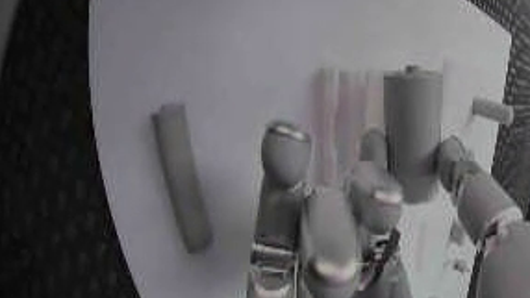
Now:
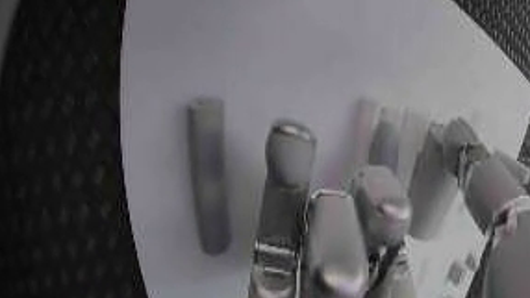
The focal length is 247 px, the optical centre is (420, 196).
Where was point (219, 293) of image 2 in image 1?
[216, 296]
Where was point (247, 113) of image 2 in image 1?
[212, 109]
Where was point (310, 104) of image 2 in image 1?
[271, 85]
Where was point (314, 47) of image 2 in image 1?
[266, 30]
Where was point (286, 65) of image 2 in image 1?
[241, 54]
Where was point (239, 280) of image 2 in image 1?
[233, 278]
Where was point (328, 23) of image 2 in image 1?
[276, 3]
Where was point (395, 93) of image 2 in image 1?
[357, 56]
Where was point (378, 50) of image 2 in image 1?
[331, 18]
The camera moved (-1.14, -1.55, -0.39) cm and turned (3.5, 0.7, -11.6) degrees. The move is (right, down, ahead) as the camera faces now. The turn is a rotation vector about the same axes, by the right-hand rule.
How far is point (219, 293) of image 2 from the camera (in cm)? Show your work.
Match in image 1: (216, 296)
Lens distortion: too large to triangulate
Depth by eye ≈ 10.2 cm
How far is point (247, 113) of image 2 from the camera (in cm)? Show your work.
Match in image 1: (212, 109)
Lens distortion: too large to triangulate
Depth by eye ≈ 8.8 cm
